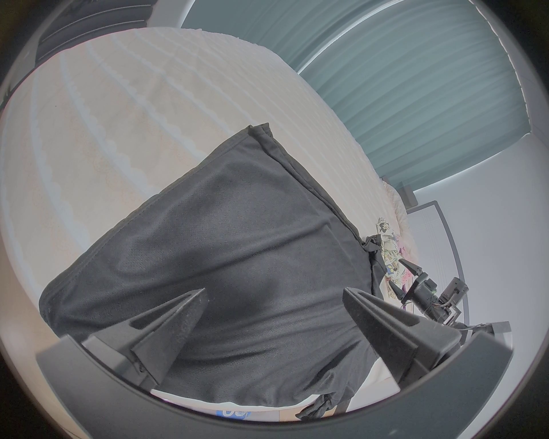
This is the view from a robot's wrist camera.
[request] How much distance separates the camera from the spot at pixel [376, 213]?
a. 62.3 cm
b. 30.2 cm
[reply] a
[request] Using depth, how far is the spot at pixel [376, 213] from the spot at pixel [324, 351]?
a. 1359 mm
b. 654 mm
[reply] b
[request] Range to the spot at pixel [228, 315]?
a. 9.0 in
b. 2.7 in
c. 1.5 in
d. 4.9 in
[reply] d
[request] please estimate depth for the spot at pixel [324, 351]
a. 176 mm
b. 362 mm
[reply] a
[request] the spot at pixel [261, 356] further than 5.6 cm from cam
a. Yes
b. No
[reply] a
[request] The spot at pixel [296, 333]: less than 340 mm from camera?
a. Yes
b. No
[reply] a
